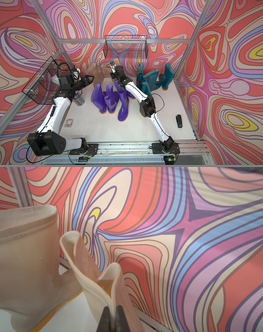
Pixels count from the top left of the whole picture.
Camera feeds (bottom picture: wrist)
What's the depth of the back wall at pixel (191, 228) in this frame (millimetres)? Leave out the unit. 254
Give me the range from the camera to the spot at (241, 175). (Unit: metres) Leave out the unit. 0.195
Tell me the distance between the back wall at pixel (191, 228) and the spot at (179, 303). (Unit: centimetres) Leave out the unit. 19.4
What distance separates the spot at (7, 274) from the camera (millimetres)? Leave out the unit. 167
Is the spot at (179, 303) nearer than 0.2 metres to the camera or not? No
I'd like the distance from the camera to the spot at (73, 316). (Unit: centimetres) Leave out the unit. 32.8
